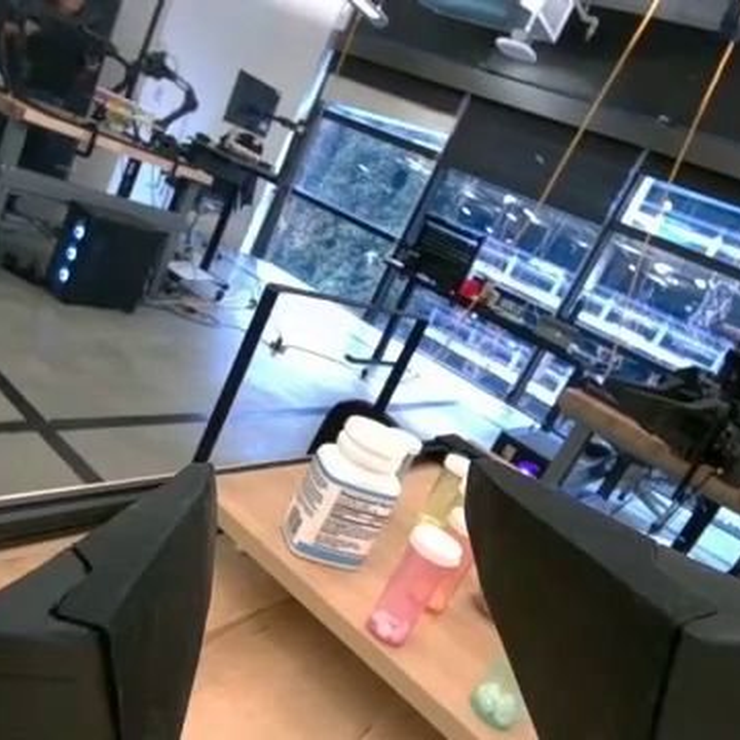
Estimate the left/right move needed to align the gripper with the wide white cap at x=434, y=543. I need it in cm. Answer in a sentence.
The sideways correction needed to align the end effector with the wide white cap at x=434, y=543 is 6.7 cm to the right.
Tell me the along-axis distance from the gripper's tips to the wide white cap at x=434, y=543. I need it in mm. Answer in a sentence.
For the fingertips to be even with the wide white cap at x=434, y=543, the arm must advance 190 mm.
